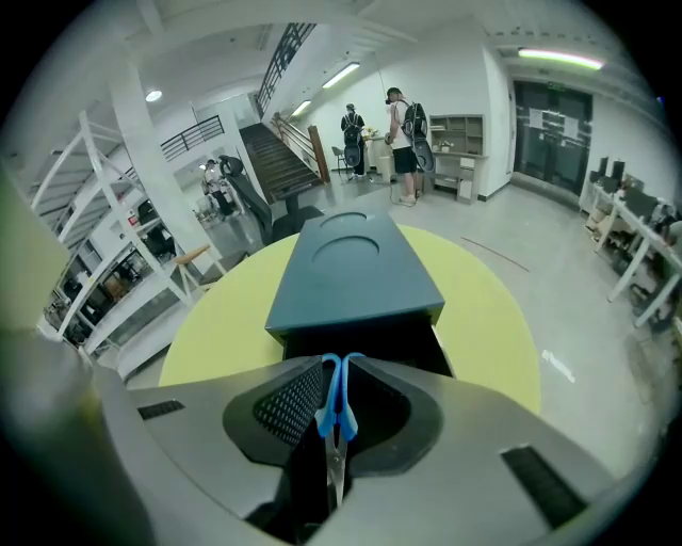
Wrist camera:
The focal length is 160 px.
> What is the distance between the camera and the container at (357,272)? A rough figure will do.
15 centimeters
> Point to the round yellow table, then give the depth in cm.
(485,321), 14 centimeters
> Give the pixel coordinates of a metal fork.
not in this picture
